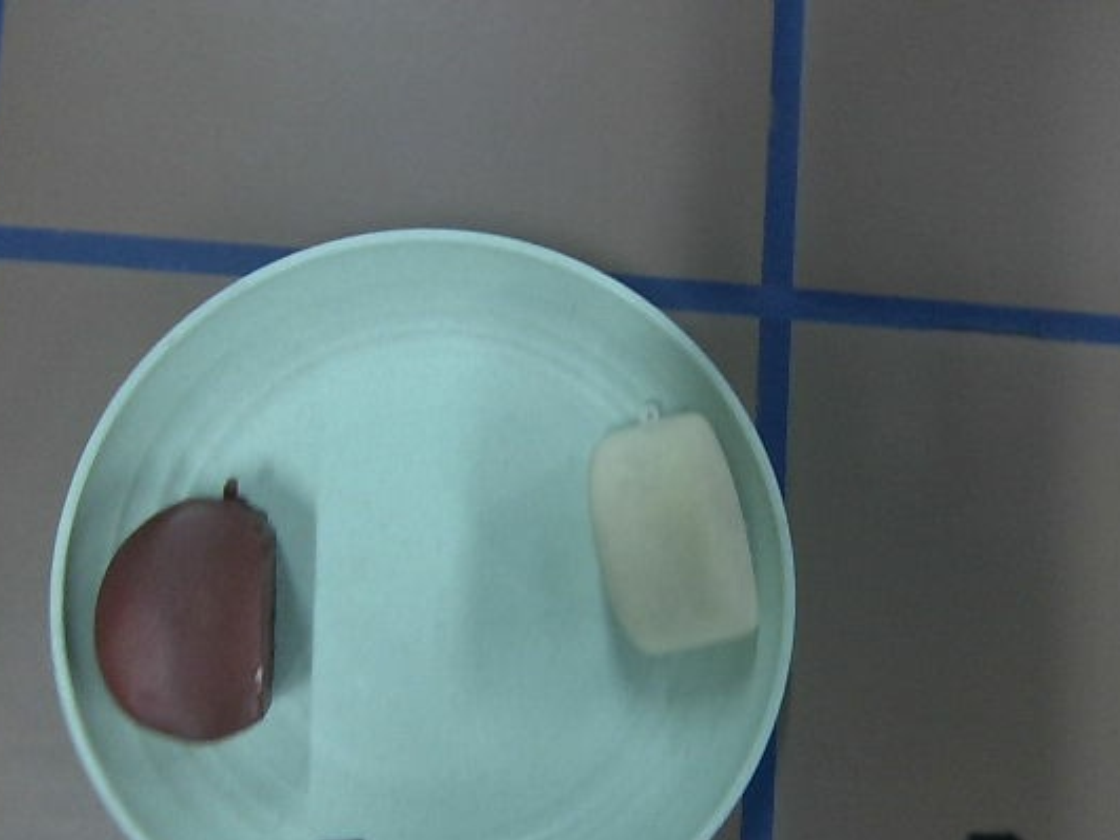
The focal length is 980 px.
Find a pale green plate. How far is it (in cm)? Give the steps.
Pixel: (406, 391)
Edges: (67, 497), (778, 703)
Apparent size = sqrt((778 - 67)^2 + (703 - 497)^2) = 740 px
Physical size ≈ 19.1 cm
Depth = focal length * physical size / apparent size = 980 * 19.1 / 740 = 25.3 cm
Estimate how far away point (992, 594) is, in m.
0.294
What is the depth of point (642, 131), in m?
0.285
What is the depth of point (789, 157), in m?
0.289
